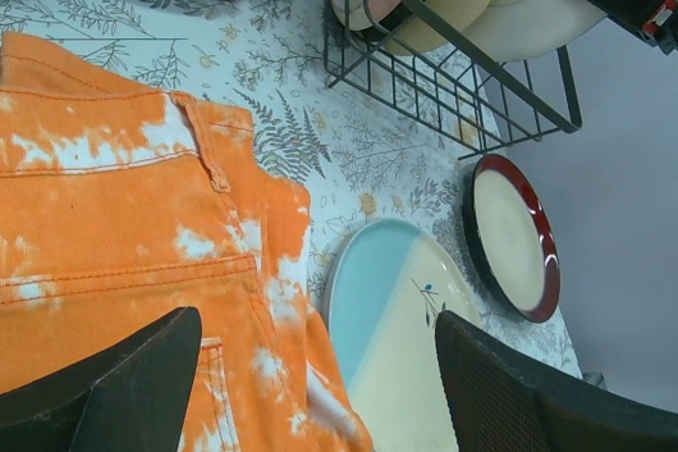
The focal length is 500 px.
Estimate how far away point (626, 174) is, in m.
0.622
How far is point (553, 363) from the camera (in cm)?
61.0
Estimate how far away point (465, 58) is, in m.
0.663
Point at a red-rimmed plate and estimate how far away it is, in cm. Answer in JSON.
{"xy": [509, 236], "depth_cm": 59.7}
